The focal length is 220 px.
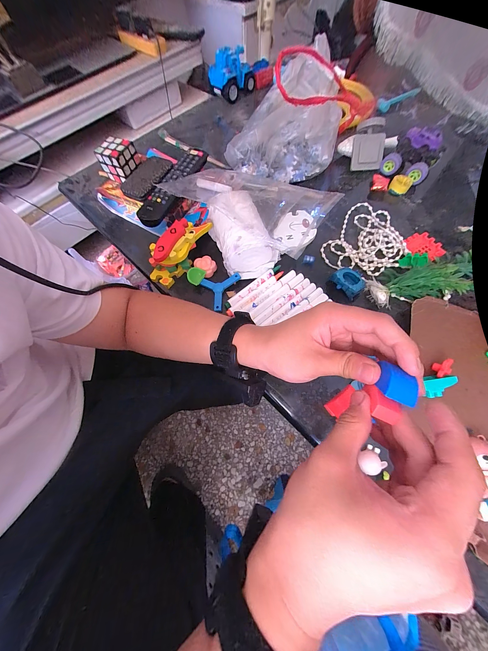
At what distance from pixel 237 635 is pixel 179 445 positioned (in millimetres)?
587

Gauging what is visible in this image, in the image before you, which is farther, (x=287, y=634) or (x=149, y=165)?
(x=149, y=165)

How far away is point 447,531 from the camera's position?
9.7 centimetres

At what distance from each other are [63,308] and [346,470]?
0.286m

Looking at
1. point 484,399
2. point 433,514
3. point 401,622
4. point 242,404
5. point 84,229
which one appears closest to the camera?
point 433,514

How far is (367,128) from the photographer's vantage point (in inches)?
15.77

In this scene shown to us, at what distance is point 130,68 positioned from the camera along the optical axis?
66.1 cm

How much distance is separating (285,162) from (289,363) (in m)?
0.428

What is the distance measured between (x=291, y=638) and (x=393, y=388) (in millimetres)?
144

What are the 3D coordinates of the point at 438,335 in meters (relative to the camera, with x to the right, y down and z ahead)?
(0.264, 0.015, 0.295)

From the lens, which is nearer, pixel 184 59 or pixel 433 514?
pixel 433 514

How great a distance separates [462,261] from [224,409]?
62.5cm

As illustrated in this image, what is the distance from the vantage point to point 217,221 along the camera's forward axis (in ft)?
1.118

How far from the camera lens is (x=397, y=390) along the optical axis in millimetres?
149

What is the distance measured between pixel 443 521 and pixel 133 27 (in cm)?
104.2

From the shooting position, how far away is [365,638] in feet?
1.269

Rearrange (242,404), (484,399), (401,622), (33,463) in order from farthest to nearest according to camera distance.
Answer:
(242,404) → (401,622) → (484,399) → (33,463)

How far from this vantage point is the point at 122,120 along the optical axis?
0.728m

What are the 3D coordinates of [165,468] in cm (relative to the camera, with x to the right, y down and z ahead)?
(-22.6, 40.7, 61.4)

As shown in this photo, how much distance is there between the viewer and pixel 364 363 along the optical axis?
17.3cm

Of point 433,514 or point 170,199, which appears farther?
point 170,199

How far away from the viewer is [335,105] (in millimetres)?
354

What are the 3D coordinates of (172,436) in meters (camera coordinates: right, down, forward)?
(-0.212, 0.333, 0.641)
